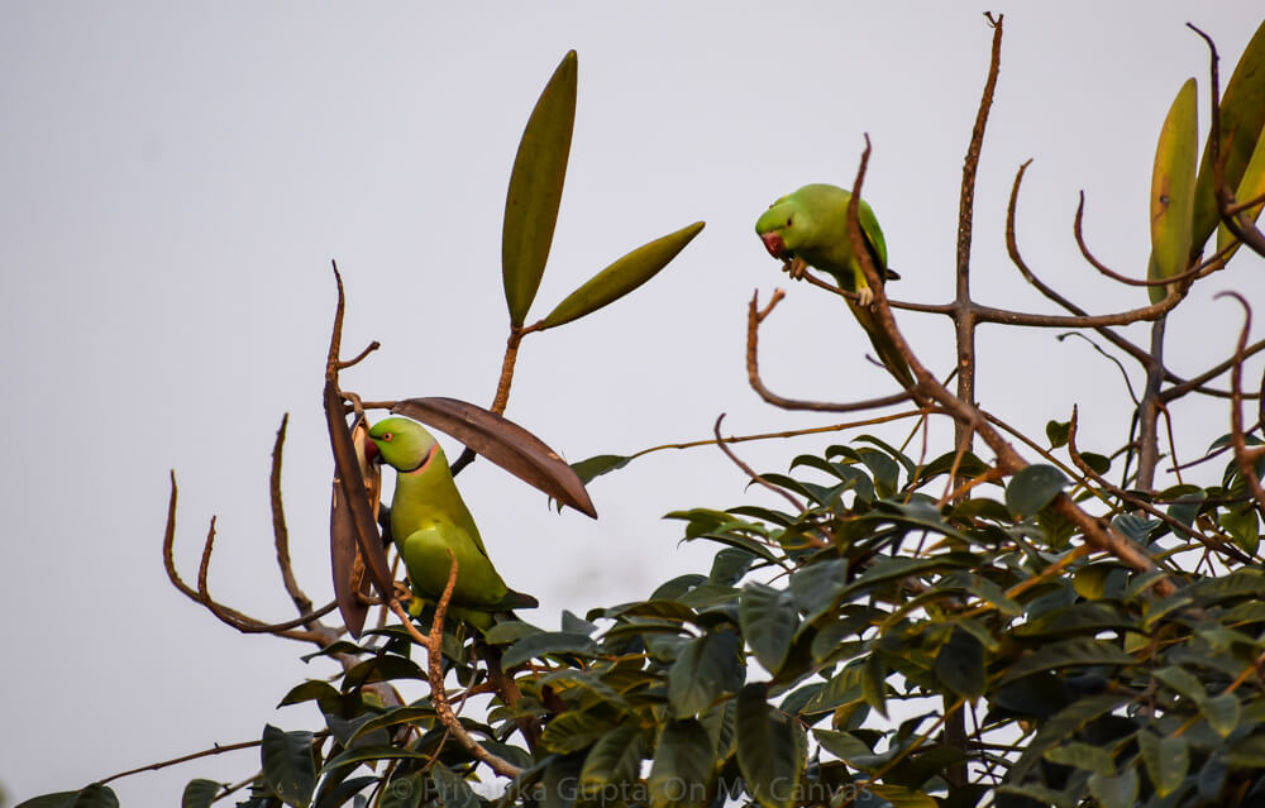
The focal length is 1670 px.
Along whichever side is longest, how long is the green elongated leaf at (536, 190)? 18.5 cm
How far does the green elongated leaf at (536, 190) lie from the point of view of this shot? 112.8 cm
